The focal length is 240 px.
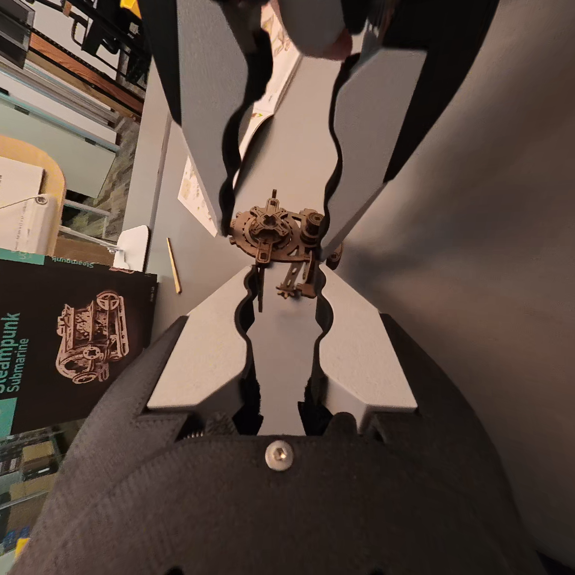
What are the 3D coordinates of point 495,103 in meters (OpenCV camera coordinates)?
(0.118, -0.104, 0.137)

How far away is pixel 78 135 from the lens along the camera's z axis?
3.154 meters

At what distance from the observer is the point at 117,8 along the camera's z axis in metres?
1.636

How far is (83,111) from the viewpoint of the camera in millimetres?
3468

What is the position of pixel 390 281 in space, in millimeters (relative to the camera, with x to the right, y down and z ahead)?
(69, -4, 160)

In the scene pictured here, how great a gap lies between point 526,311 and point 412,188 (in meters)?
0.094

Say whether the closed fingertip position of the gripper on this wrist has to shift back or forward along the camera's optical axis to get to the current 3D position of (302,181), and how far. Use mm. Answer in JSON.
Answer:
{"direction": "forward", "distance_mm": 68}

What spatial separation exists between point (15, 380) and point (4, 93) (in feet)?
13.756

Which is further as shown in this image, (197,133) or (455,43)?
(197,133)

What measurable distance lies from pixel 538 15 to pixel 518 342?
17.5cm

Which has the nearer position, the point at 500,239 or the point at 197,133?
the point at 197,133

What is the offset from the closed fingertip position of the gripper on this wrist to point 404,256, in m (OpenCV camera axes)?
(0.076, -0.006, 0.004)

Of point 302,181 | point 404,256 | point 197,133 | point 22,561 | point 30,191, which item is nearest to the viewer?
point 22,561

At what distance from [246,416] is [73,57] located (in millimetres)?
2498

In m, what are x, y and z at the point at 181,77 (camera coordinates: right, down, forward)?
(-0.038, -0.076, 0.087)

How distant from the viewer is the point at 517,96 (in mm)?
131

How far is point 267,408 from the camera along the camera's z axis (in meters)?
0.211

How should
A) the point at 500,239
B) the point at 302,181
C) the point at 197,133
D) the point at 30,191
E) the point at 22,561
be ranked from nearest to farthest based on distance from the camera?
the point at 22,561, the point at 197,133, the point at 500,239, the point at 302,181, the point at 30,191

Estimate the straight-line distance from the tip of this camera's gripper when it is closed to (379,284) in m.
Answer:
0.066

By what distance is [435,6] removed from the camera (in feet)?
0.213

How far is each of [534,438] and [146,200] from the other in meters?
0.570

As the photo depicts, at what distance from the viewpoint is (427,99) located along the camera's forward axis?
0.260ft

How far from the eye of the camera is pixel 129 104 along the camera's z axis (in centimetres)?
199.2

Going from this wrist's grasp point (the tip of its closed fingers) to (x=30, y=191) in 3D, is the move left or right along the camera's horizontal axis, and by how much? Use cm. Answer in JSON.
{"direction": "left", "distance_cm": 33.9}

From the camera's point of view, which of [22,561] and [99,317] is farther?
[99,317]

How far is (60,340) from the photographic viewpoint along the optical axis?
0.955 feet
